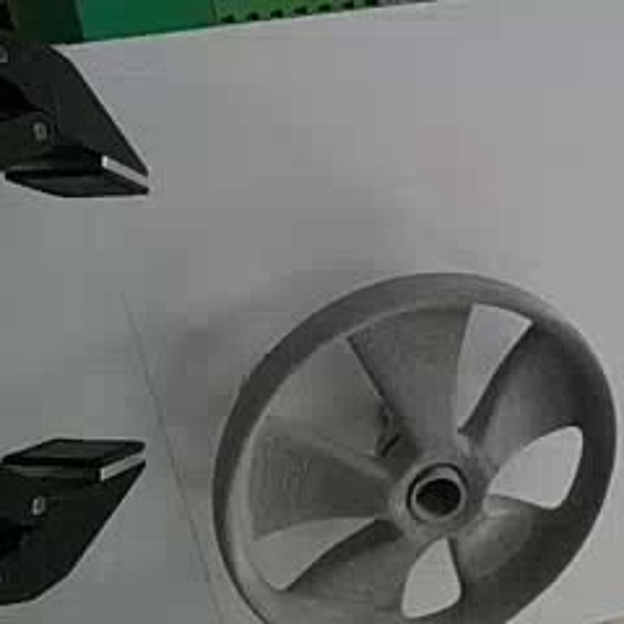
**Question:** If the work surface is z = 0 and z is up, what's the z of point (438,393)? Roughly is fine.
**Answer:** Its height is 11 centimeters.

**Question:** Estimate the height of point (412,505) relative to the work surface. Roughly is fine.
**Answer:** It's 12 centimeters up.

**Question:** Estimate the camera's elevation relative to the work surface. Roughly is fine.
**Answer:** The camera is at 42 centimeters.

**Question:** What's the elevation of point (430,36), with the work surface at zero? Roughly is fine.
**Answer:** Its height is 0 centimeters.

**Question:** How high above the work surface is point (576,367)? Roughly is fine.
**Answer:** Its height is 9 centimeters.

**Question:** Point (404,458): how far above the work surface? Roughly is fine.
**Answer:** Its height is 11 centimeters.

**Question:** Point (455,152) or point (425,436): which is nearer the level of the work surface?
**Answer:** It's point (455,152).

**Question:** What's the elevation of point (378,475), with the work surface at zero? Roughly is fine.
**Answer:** Its height is 11 centimeters.

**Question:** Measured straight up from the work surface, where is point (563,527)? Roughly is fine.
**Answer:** It's 8 centimeters up.

